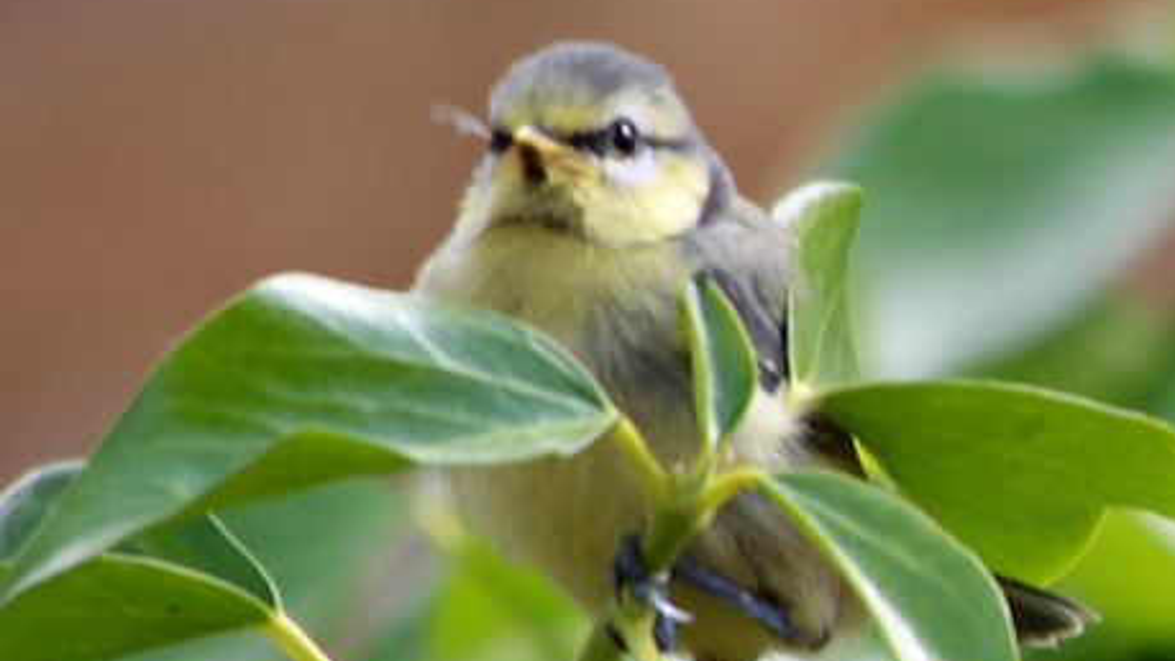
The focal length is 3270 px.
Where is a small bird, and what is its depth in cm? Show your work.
Pixel: (618, 311)
Endpoints: (515, 65), (787, 649)
Size in the image = √((787 − 515)² + (649 − 65)²) = 644 px
Actual size ≈ 6.1 cm
Depth = focal length × actual size ÷ size in the image = 3270 × 6.1 ÷ 644 = 31.0 cm
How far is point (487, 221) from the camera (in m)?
0.319
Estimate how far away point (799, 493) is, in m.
0.220
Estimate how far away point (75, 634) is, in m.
0.226
